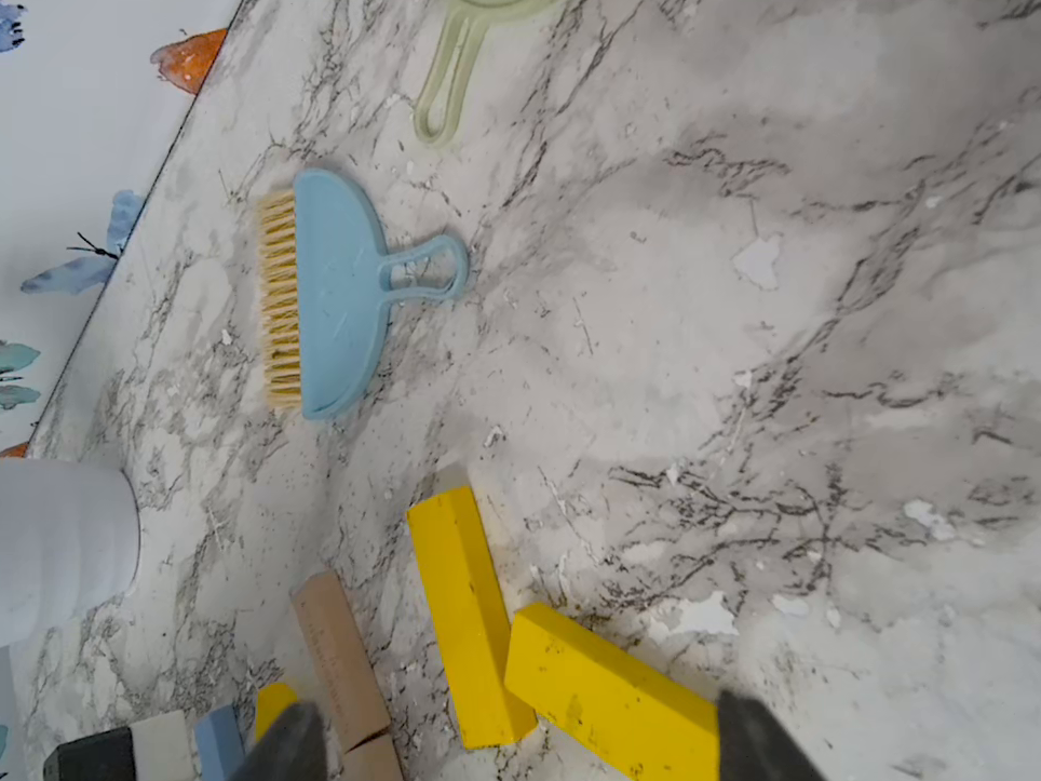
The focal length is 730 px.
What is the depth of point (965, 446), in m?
0.186
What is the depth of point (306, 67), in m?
0.391
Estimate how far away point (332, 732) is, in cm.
37.6
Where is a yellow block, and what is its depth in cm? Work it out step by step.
Location: (636, 719)
Edges: (597, 754), (656, 672)
Size in the image = sqrt((656 - 597)^2 + (754 - 672)^2) = 101 px
Real size: about 3.5 cm
Depth = focal length * real size / size in the image = 730 * 3.5 / 101 = 25.3 cm
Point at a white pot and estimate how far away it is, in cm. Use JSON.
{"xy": [45, 539], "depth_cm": 48.0}
